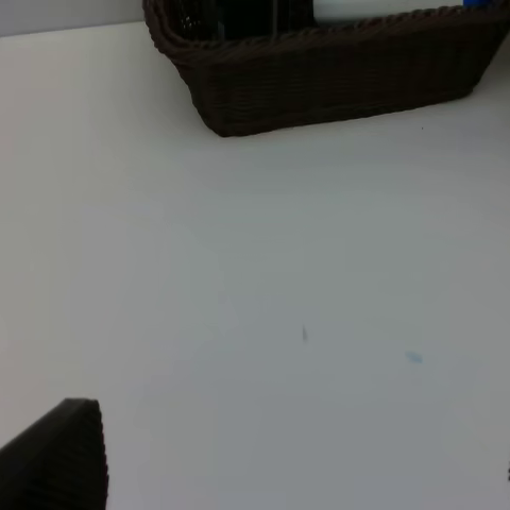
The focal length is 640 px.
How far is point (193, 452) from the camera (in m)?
0.39
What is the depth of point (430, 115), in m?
0.56
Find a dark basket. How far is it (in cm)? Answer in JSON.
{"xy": [339, 74], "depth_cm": 50.2}
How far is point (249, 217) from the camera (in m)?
0.49
